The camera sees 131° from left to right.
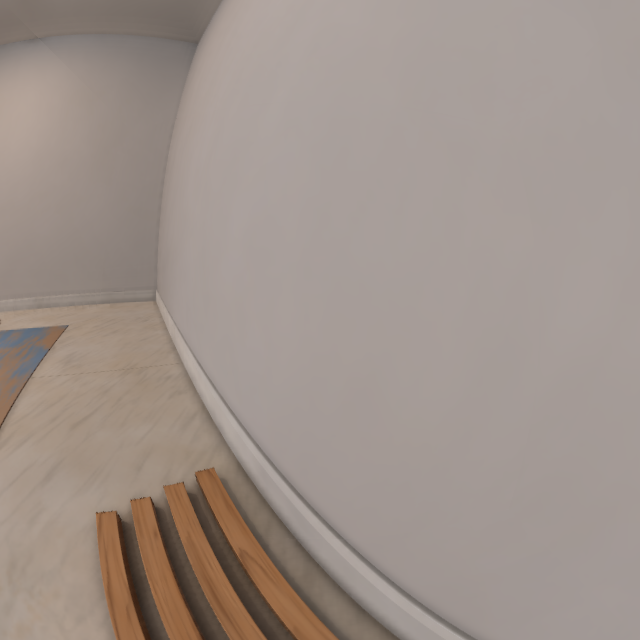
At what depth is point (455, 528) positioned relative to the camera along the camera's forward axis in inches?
6.51

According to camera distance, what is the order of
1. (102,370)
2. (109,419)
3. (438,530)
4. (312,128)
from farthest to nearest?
1. (102,370)
2. (109,419)
3. (312,128)
4. (438,530)

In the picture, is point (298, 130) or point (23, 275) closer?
point (298, 130)

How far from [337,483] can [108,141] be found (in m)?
2.819

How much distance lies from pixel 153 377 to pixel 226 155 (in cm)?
76.3

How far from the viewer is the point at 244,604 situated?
0.228 metres

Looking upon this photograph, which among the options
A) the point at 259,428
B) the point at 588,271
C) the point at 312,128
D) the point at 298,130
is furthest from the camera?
the point at 259,428

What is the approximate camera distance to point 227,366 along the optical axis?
56.7cm

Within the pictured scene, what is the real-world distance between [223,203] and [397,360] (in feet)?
1.684

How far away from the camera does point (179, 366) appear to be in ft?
3.221

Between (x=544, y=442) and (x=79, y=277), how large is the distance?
2.736 meters

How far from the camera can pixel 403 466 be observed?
21.2cm

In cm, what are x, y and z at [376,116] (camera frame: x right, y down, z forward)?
(5.2, -18.7, 20.5)

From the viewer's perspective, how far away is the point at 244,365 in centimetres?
48.3

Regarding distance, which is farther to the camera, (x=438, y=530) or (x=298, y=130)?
(x=298, y=130)

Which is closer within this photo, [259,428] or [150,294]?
[259,428]

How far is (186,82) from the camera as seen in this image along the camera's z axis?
1657 millimetres

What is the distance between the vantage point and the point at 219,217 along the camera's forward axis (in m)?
0.568

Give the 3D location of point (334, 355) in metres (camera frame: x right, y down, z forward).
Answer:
(0.015, 0.036, 0.279)

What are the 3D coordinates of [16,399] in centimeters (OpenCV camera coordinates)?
(-97.2, 25.5, 48.2)

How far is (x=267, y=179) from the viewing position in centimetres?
37.6

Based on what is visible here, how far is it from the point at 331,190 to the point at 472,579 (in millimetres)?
399

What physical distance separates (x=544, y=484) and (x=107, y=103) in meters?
3.124
